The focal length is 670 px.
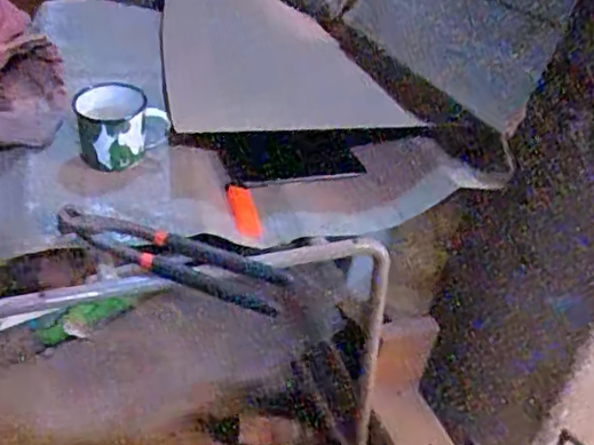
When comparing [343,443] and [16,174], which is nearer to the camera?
[16,174]

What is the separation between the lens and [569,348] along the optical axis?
836 mm

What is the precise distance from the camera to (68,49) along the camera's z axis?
36.64 inches

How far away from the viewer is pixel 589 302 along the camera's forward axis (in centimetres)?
80.6

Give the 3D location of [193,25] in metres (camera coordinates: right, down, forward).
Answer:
(-0.140, -0.266, 0.892)

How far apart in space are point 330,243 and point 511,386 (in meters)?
0.352

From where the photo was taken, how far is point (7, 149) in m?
0.746

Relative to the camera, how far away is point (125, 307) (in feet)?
3.287

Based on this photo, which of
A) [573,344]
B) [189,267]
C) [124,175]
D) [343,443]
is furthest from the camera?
[343,443]

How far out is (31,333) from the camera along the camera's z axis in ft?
3.199

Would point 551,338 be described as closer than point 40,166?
No

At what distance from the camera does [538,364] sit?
858 mm

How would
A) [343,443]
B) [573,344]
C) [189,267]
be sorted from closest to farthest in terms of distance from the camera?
1. [189,267]
2. [573,344]
3. [343,443]

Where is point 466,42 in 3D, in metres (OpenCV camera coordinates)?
(0.192, -0.207, 0.796)

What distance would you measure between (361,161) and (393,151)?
0.038 m

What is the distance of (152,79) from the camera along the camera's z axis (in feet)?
3.245

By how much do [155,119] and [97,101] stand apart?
0.080 m

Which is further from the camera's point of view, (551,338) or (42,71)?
(551,338)

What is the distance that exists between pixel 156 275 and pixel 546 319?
0.480 meters

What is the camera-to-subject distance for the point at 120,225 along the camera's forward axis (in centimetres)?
64.1

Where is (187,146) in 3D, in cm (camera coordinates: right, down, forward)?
(-12.4, -8.5, 74.6)

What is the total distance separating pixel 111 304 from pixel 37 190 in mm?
291

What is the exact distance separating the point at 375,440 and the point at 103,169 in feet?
1.760
